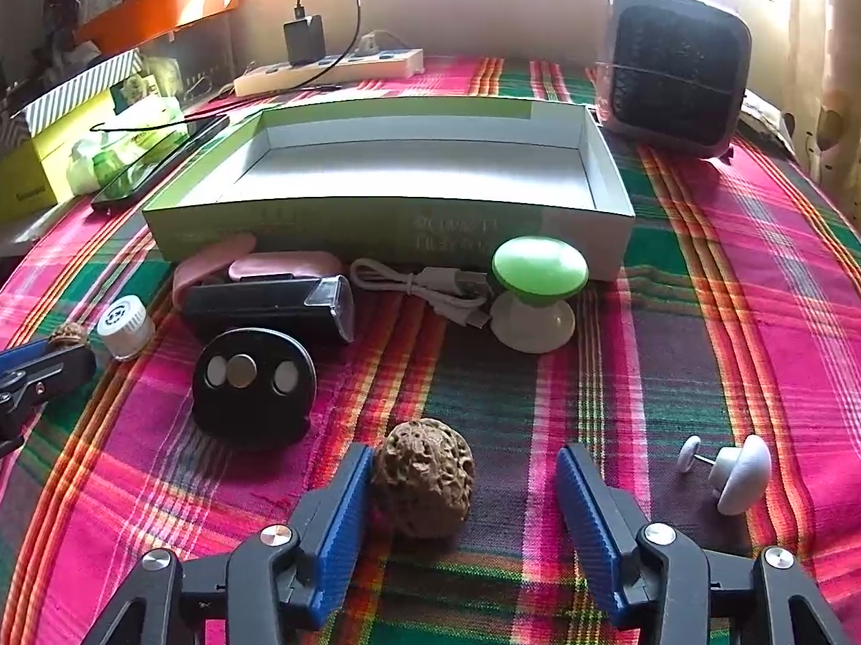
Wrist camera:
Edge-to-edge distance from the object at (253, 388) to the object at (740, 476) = 12 cm
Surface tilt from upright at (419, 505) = 36°
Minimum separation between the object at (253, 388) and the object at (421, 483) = 3 cm
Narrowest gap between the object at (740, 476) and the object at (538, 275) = 6 cm
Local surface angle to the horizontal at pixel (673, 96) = 86°
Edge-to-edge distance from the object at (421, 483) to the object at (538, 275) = 5 cm
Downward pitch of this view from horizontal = 47°
